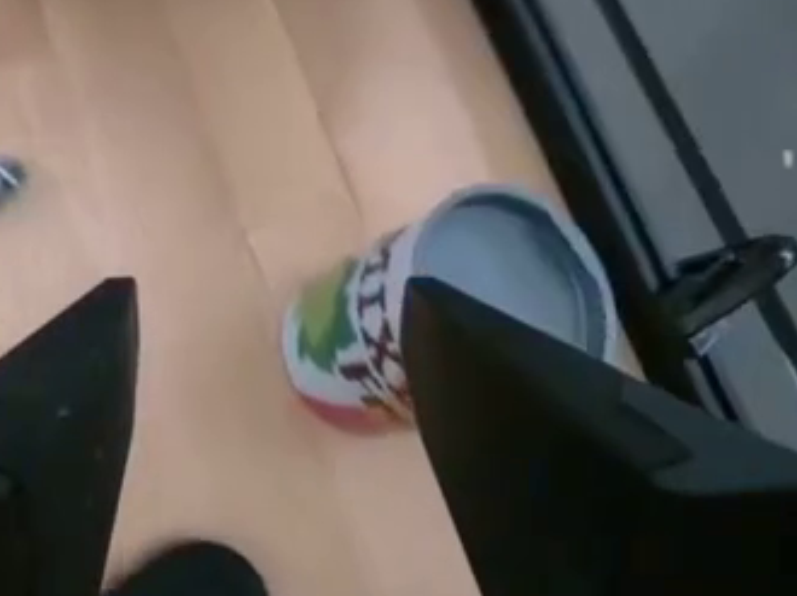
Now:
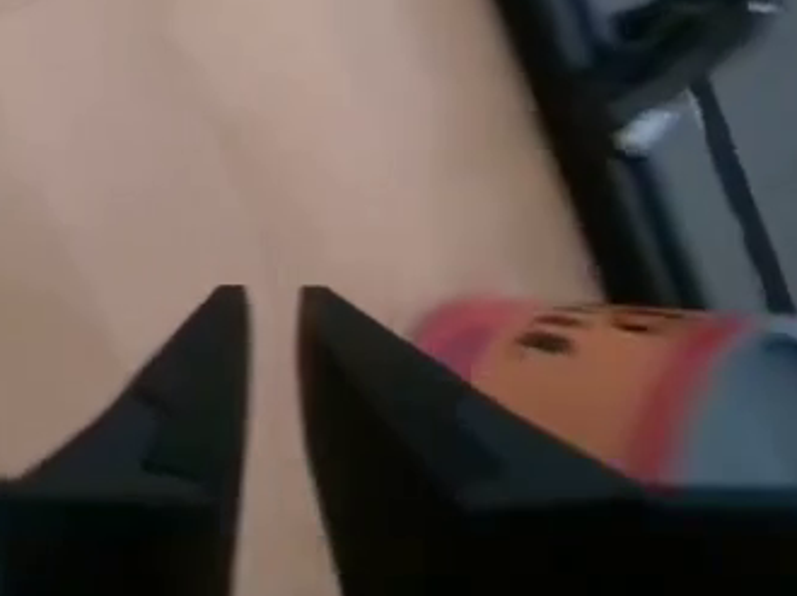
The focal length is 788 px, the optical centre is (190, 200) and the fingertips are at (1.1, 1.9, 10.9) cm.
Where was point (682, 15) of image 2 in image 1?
[728, 259]
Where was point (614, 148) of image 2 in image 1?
[692, 350]
